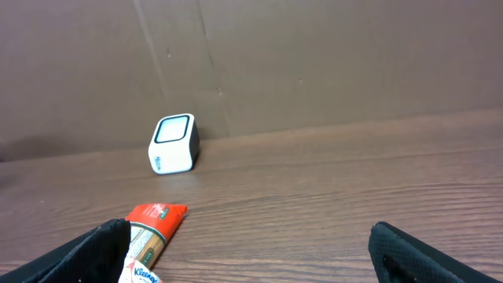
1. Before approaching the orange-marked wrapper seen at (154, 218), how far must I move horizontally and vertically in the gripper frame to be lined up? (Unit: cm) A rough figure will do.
13 cm left, 18 cm down
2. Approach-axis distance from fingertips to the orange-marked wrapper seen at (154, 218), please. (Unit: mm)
Roughly 206 mm
